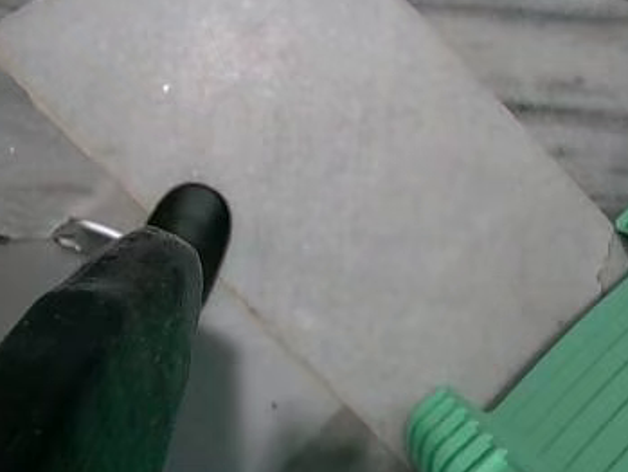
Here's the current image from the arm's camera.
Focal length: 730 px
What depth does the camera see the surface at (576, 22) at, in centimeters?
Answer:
Looks like 65.2 centimeters.
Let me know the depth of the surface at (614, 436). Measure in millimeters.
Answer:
Around 443 millimeters.
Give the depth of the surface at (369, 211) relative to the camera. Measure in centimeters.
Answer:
Around 64.7 centimeters.
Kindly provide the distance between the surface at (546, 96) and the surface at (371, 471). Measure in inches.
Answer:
14.9 inches
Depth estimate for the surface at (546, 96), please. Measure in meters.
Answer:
It's roughly 0.655 meters from the lens.
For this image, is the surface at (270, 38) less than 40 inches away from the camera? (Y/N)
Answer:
Y
